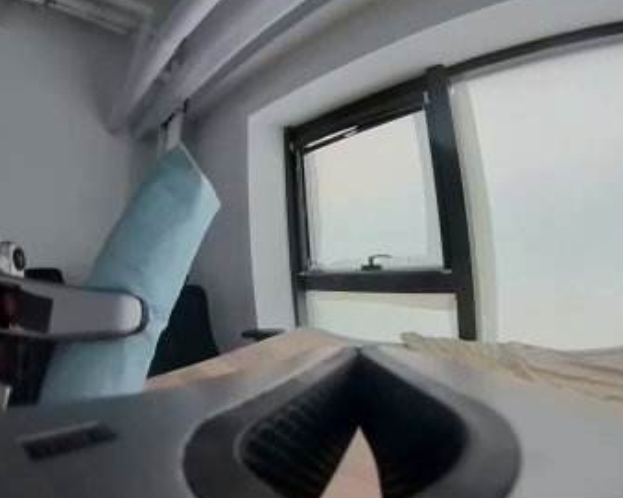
Q1. Tell me the distance from the viewpoint to the blue towel at pixel [139, 279]. Use cm. If something is missing from the image, reply "unknown".
A1. 17.5

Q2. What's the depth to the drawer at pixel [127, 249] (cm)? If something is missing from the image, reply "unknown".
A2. unknown

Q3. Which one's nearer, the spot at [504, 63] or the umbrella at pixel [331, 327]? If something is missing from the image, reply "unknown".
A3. unknown

